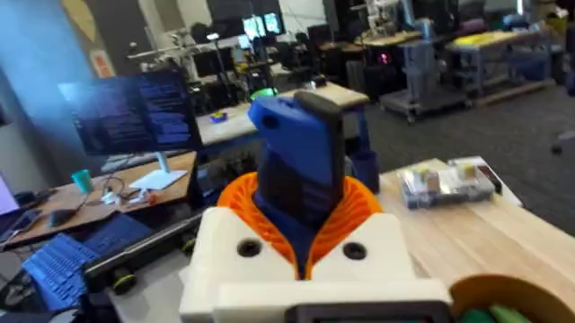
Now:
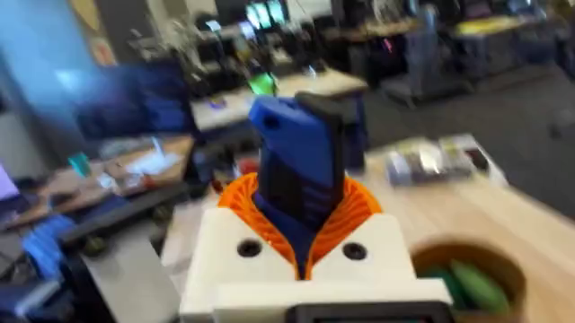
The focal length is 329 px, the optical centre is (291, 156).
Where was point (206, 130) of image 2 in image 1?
[208, 143]
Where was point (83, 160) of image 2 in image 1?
[85, 176]
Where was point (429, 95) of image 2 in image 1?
[427, 109]
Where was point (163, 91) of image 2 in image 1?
[167, 106]
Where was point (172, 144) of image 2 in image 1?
[176, 159]
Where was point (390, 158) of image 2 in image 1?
[404, 177]
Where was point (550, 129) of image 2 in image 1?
[551, 146]
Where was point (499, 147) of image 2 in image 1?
[500, 161]
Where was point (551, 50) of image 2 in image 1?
[544, 63]
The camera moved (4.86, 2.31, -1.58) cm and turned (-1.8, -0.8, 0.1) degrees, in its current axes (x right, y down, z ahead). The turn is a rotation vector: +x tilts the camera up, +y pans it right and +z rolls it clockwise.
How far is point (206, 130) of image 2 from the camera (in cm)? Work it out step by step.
In image 1: (208, 143)
Lens distortion: small
Corrected for the turn = (208, 143) rotated by (1.8, 0.8, -0.1) degrees = (213, 133)
Parallax in x = 213 − 206 = 7 px, too small to triangulate
Depth ≈ 230.1 cm
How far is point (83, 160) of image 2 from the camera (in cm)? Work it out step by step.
In image 1: (85, 176)
Lens distortion: small
Corrected for the turn = (85, 176) rotated by (1.8, 0.8, -0.1) degrees = (92, 166)
Parallax in x = 92 − 83 = 9 px, too small to triangulate
Depth ≈ 167.1 cm
